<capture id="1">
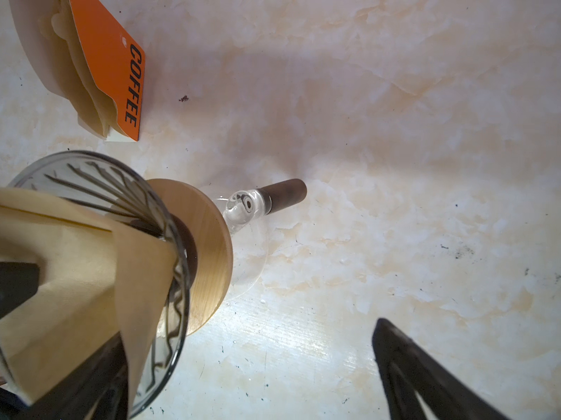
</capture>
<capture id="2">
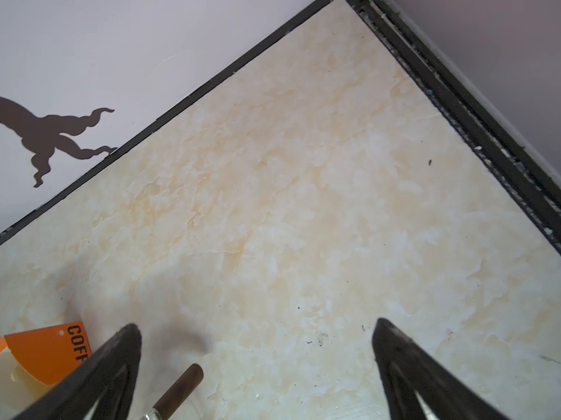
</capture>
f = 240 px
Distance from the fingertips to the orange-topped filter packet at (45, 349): 43 centimeters.
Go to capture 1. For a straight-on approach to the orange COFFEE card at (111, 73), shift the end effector 15 centimeters left and 9 centimeters up.
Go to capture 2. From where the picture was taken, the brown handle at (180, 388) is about 28 centimeters away.
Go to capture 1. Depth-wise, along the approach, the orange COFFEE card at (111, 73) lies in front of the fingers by 21 centimeters.
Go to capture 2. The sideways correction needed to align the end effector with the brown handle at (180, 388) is 9 centimeters left.
